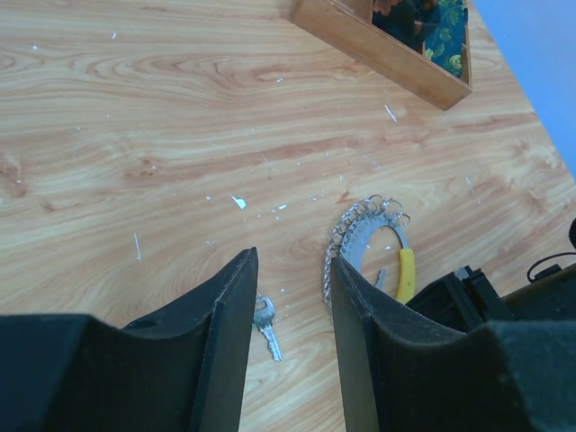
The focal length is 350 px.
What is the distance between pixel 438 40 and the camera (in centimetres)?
48.8

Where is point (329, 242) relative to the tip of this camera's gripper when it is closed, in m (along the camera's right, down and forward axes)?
(0.036, 0.004, 0.197)

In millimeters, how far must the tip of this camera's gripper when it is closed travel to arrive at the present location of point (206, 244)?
160

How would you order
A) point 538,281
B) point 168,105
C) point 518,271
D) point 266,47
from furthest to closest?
point 518,271, point 266,47, point 168,105, point 538,281

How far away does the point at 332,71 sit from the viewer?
43.3 centimetres

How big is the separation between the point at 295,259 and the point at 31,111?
0.795 ft

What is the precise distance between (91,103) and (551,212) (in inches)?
25.11

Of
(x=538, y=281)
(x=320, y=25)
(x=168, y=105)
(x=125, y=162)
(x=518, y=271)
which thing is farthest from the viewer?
(x=518, y=271)

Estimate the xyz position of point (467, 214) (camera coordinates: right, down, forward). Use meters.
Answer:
(0.226, -0.006, 0.455)

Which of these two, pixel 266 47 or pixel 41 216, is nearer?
pixel 41 216

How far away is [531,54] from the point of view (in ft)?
2.188

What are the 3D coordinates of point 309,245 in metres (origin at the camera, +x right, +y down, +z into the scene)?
(0.015, 0.025, 0.335)

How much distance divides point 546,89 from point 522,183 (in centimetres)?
25.7

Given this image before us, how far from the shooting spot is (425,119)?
48.4cm

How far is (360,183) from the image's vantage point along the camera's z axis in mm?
390

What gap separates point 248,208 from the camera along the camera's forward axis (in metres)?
0.320

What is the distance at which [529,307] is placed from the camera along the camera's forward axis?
225mm

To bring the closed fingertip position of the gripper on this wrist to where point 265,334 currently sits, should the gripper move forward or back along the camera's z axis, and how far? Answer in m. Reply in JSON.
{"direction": "forward", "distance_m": 0.136}

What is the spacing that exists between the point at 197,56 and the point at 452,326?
1.102 ft

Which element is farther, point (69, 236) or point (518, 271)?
point (518, 271)

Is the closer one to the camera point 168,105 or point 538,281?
point 538,281

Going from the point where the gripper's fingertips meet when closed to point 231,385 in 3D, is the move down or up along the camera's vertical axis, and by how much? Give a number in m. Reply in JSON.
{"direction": "down", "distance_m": 0.028}

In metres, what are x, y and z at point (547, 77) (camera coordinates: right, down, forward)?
(0.480, -0.267, 0.655)

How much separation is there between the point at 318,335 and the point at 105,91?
0.279 m

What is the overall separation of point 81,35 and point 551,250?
0.639 m

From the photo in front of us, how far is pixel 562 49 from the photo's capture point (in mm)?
630

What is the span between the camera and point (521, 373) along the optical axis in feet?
0.103
